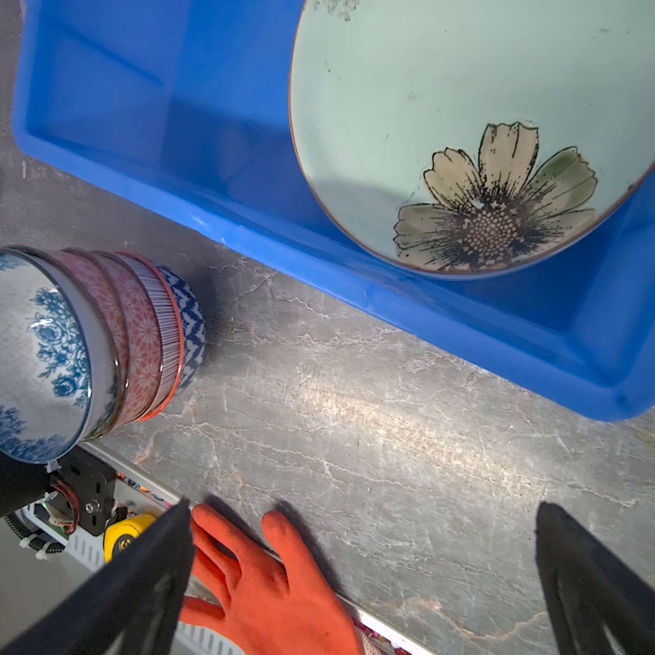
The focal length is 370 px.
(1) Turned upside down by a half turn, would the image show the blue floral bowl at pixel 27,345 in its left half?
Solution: No
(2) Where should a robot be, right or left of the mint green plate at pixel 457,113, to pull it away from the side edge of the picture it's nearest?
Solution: Left
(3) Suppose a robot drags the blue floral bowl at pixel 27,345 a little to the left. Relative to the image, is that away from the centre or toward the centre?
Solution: Away from the centre
